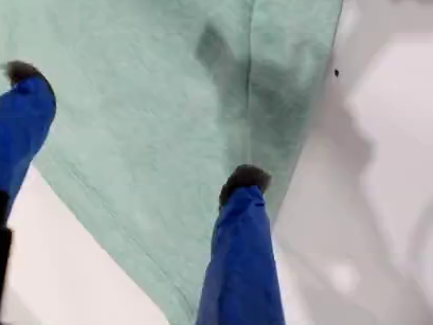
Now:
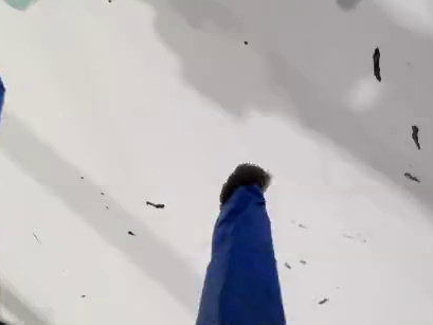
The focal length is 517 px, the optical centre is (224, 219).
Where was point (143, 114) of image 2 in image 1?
[114, 306]
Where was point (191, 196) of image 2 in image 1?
out of view
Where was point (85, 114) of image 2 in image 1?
[75, 301]
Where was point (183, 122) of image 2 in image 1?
[139, 314]
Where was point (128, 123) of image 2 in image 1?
[103, 310]
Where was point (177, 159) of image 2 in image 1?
out of view
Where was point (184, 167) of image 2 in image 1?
out of view
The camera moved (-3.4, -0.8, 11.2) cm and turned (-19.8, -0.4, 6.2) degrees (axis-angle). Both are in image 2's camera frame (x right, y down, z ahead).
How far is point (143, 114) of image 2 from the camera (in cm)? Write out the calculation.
Same point in image 1: (114, 306)
Lens distortion: small
Without the rotation = (114, 306) rotated by (19.8, 0.4, -6.2) degrees = (118, 137)
Parallax in x = 118 - 143 = -25 px
Pixels from centre = 118 - 224 = -106 px
Depth = (focal length * move right - pixels from centre * move ahead) / parallax = (517 * (-3.4) - (-106) * 11.2) / (-25) = (-1757.8 - (-1187.2)) / (-25) = -570.6 / (-25) = 22.8 cm
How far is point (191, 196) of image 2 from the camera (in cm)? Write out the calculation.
Same point in image 1: out of view, so can't triangulate
Depth ~ 24.3 cm
